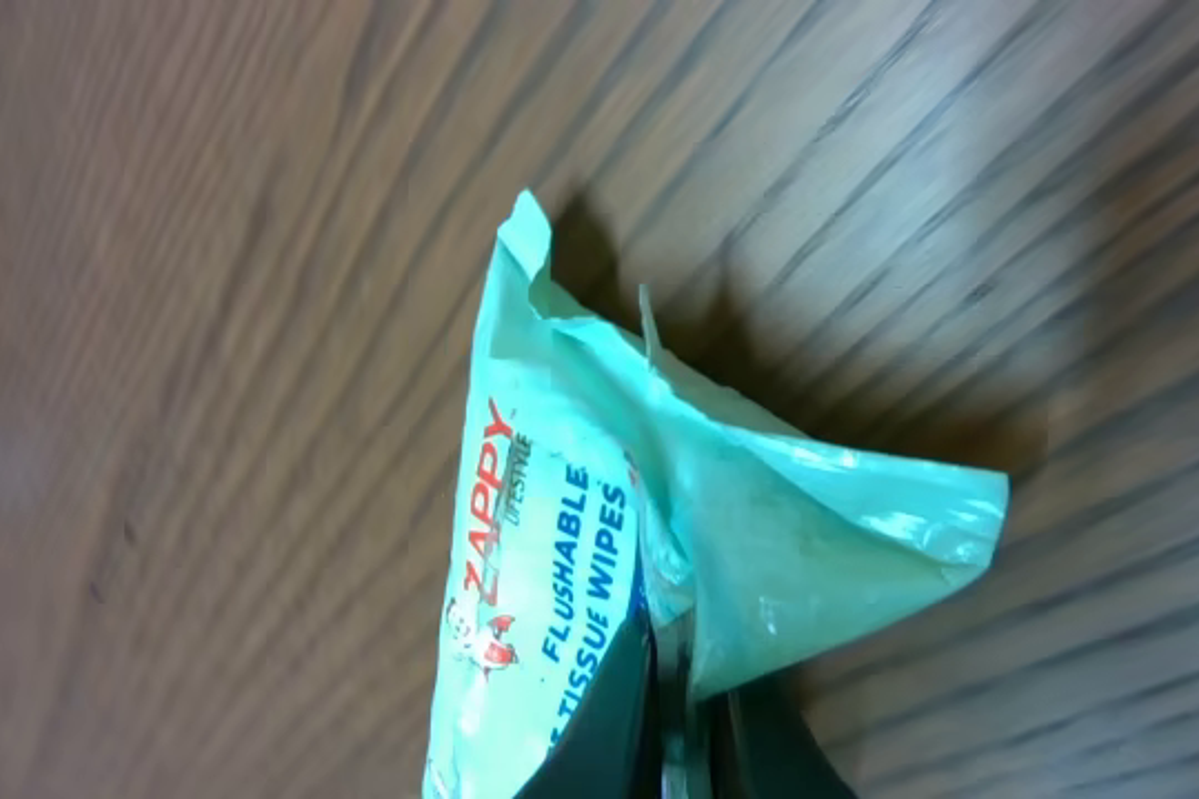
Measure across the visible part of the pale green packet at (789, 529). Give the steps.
True span ~ 7.1 cm
Opposite edges: (458, 492), (990, 553)
Span in pixels = sqrt((990 - 458)**2 + (553 - 492)**2) = 535 px
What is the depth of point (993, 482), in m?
0.082
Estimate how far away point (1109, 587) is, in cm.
9.6
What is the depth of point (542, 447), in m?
0.095
